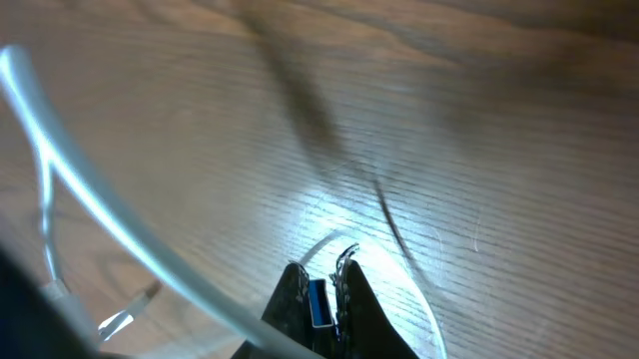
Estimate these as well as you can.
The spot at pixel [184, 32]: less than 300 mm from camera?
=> yes
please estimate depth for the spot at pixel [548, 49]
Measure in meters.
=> 0.129 m
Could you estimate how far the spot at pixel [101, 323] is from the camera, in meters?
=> 0.331 m
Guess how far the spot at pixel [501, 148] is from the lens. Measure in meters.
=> 0.145 m
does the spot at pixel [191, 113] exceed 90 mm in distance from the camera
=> yes
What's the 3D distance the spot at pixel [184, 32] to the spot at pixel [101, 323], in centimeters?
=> 30.7 cm
